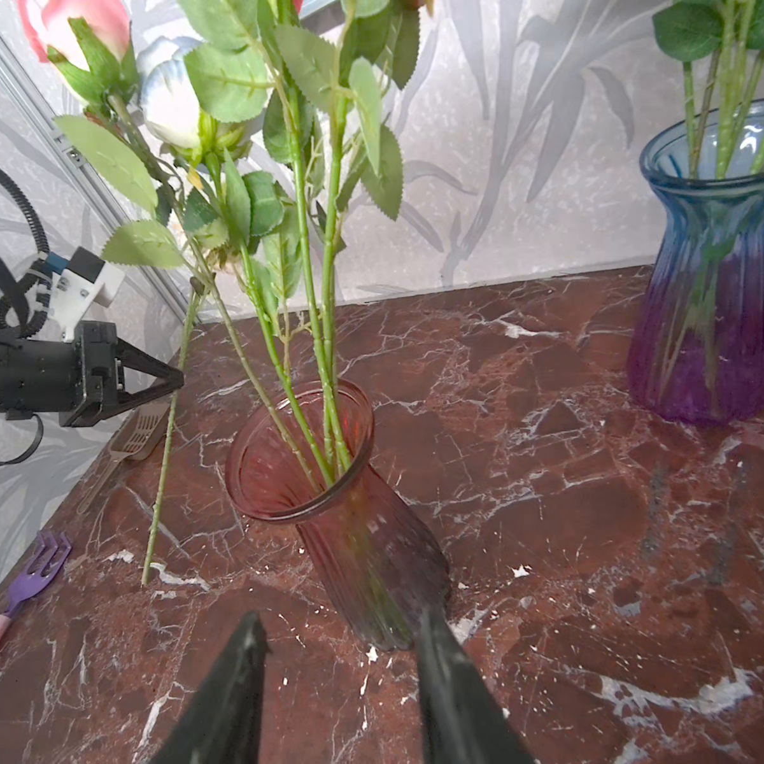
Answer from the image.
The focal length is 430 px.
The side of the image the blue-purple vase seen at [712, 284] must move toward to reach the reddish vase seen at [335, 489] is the left.
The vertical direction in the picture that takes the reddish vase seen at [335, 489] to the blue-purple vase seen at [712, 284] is up.
